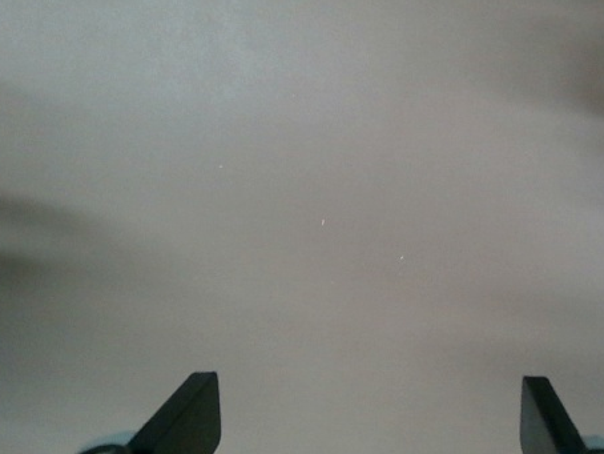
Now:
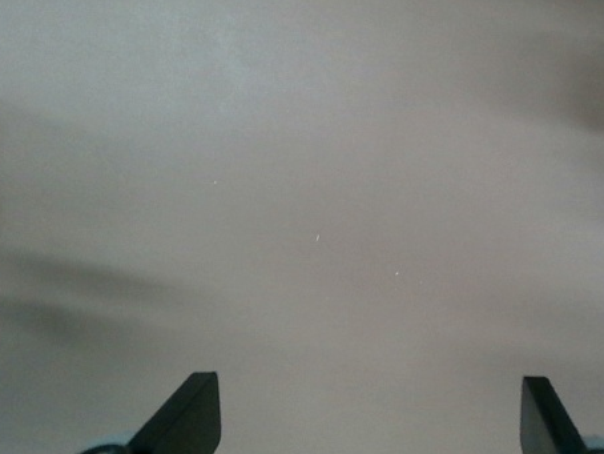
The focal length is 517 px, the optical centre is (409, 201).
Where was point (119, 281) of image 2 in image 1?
[125, 264]
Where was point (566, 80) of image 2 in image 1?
[571, 65]
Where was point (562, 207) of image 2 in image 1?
[566, 192]
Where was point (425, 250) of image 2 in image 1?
[429, 235]
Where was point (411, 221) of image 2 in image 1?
[416, 206]
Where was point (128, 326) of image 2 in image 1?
[134, 309]
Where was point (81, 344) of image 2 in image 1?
[88, 326]
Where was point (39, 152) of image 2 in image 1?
[45, 135]
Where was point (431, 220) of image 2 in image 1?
[436, 205]
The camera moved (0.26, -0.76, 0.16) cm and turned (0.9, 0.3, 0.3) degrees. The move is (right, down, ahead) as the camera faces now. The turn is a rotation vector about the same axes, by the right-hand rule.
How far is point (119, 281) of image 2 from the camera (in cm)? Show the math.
In image 1: (125, 264)
Lens distortion: small
Corrected for the turn = (125, 264) rotated by (-0.9, -0.3, -0.3) degrees = (121, 274)
Shift in y = 274 - 281 = -7 px, too small to triangulate
Estimated depth ≈ 59.0 cm
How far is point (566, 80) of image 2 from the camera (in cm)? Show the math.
In image 1: (571, 65)
Lens distortion: small
Corrected for the turn = (571, 65) rotated by (-0.9, -0.3, -0.3) degrees = (567, 73)
Shift in y = 73 - 80 = -7 px, too small to triangulate
Estimated depth ≈ 56.6 cm
